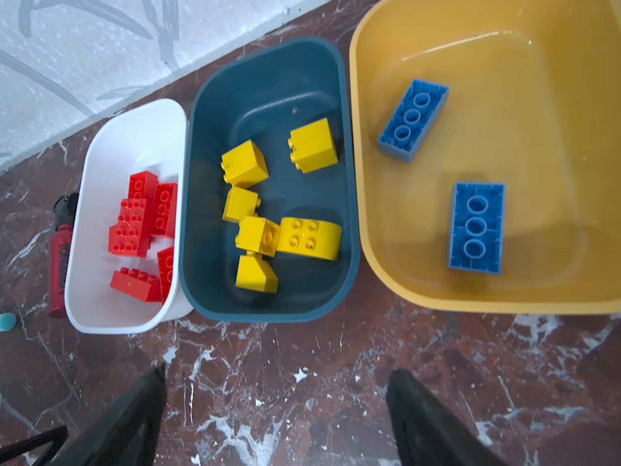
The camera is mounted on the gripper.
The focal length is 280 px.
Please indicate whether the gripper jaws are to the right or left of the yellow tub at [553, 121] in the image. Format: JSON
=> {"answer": "left"}
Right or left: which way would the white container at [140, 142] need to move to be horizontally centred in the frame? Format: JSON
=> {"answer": "right"}
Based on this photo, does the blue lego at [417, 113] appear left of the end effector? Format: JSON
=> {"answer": false}
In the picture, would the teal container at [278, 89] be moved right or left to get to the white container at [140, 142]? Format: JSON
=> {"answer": "left"}
